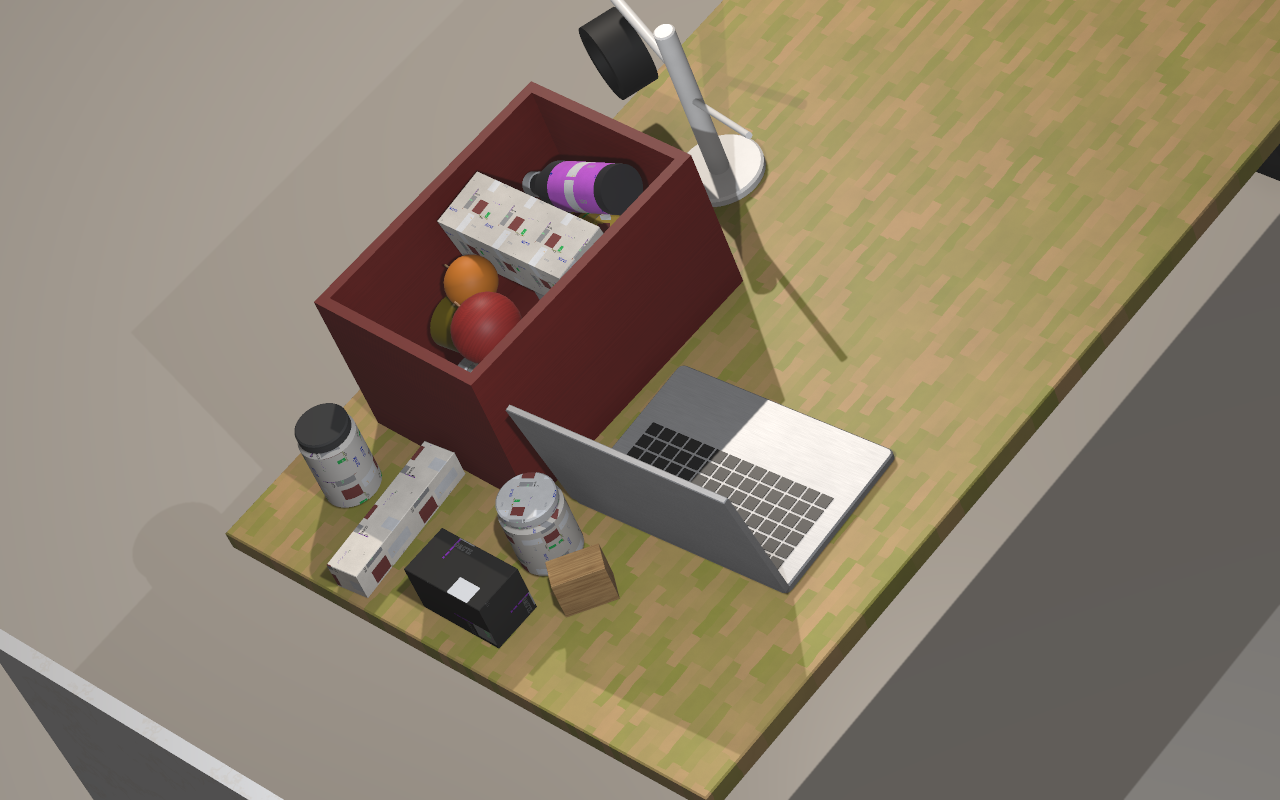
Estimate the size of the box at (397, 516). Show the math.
Actual span ≈ 20.1 cm
Edge pixels: (342, 587), (449, 451)
Apparent span = √((449 − 342)² + (587 − 451)²) = 173 px
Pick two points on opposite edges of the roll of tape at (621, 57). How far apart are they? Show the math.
Actual span ≈ 10.0 cm
Edge pixels: (596, 17), (640, 88)
Apparent span = √((640 − 596)² + (88 − 17)²) = 84 px
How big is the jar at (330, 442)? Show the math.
Actual span ≈ 12.7 cm
Edge pixels: (312, 408), (363, 502)
Apparent span = √((363 − 312)² + (502 − 408)²) = 107 px
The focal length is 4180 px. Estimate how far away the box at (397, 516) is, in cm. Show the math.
Depth = focal length × actual span / apparent span = 4180 × 20.1 / 173 = 485.7 cm
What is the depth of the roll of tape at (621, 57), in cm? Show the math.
Depth = focal length × actual span / apparent span = 4180 × 10.0 / 84 = 497.6 cm
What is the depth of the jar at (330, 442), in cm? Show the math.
Depth = focal length × actual span / apparent span = 4180 × 12.7 / 107 = 496.1 cm
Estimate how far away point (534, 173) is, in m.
4.89
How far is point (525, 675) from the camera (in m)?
4.60
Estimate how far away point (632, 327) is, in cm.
476.5
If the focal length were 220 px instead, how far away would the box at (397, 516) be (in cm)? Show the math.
Depth = focal length × actual span / apparent span = 220 × 20.1 / 173 = 25.6 cm
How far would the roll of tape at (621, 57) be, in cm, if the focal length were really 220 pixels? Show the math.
Depth = focal length × actual span / apparent span = 220 × 10.0 / 84 = 26.2 cm
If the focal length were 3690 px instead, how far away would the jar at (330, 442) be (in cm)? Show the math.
Depth = focal length × actual span / apparent span = 3690 × 12.7 / 107 = 438.0 cm
